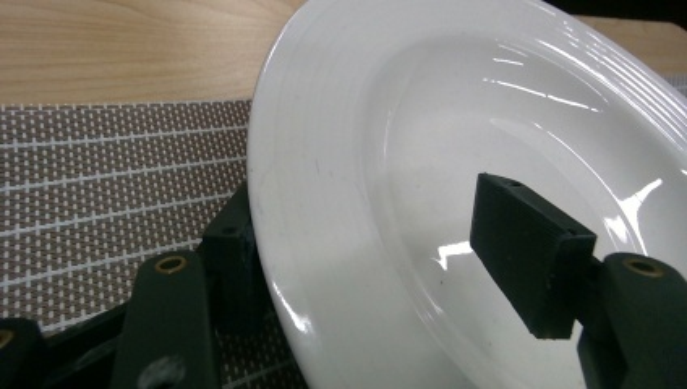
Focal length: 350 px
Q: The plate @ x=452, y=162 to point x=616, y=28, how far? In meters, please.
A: 0.357
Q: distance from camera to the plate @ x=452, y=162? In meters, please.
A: 0.137
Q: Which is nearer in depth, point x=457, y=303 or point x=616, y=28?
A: point x=457, y=303
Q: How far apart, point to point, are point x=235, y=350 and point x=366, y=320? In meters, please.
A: 0.039
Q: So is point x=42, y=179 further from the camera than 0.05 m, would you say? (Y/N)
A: Y
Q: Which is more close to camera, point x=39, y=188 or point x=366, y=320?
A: point x=366, y=320
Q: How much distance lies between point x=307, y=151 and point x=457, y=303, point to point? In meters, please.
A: 0.065
